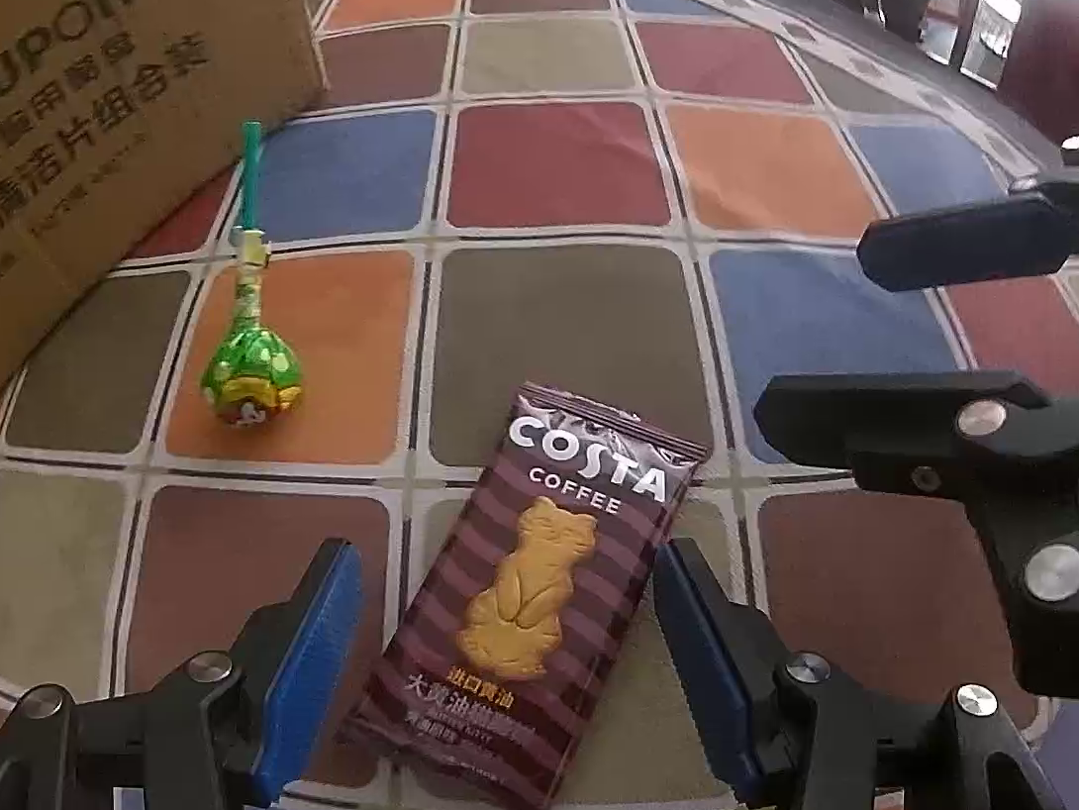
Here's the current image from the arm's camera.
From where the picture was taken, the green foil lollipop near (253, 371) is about 13.3 centimetres away.
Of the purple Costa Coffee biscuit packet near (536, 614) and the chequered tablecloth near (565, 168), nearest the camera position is the purple Costa Coffee biscuit packet.
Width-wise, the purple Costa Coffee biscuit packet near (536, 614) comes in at 4.1 centimetres.
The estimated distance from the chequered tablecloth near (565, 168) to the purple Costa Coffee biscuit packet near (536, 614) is 13.9 centimetres.
